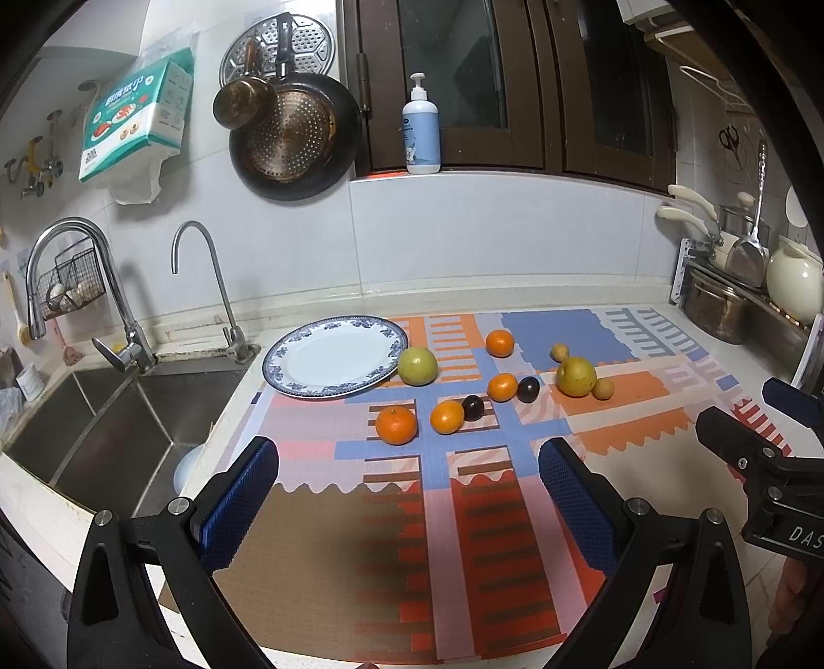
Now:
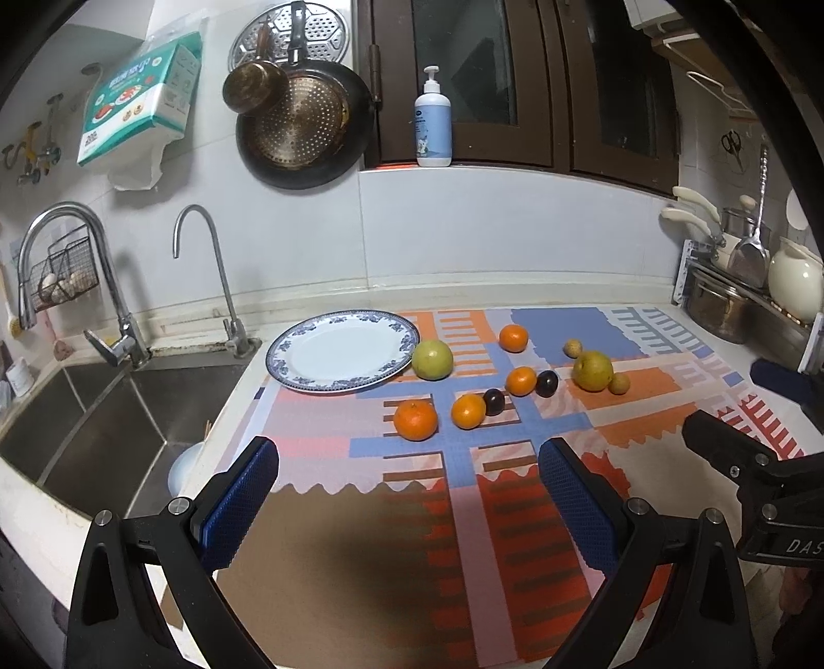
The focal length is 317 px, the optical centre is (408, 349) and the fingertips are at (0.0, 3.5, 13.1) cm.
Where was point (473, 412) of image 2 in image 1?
[450, 418]
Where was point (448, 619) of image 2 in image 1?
[412, 612]
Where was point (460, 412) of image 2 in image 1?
[438, 418]
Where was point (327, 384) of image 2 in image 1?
[317, 390]
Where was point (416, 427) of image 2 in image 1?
[396, 432]
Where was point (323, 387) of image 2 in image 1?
[313, 392]
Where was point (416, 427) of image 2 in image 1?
[395, 432]
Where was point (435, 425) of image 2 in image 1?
[415, 430]
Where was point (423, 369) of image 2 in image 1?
[408, 375]
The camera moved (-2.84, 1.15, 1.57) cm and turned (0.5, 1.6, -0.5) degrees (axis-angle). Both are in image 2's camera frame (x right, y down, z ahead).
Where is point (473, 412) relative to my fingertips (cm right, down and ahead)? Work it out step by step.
Same point in image 1: (450, 418)
Lens distortion: small
Corrected for the turn = (450, 418) rotated by (-0.5, -1.6, 0.5) degrees = (440, 421)
Parallax in x = 440 − 473 = -33 px
Pixels from centre = 440 − 408 = 32 px
Depth = (focal length × move right − pixels from centre × move ahead) / parallax = (317 × (-2.84) − 32 × 1.57) / (-33) = (-900.28 − 50.24) / (-33) = -950.52 / (-33) = 28.8 cm
Right of the camera ≈ 6.1 cm
Down from the camera ≈ 5.9 cm
Offset = (right, down, depth) − fingertips = (6.1, 5.9, 28.8) − (0.0, 3.5, 13.1) = (6.1, 2.4, 15.7) cm
Would the fingertips close on that exact spot? no
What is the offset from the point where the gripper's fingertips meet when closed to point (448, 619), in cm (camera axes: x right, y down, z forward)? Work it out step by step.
Same point in image 1: (412, 612)
Lens distortion: too large to triangulate
Estimated depth ≈ 14.6 cm
Right of the camera ≈ 2.6 cm
Down from the camera ≈ 17.2 cm
Offset = (right, down, depth) − fingertips = (2.6, 17.2, 14.6) − (0.0, 3.5, 13.1) = (2.6, 13.7, 1.5) cm
Would the fingertips close on that exact spot? no
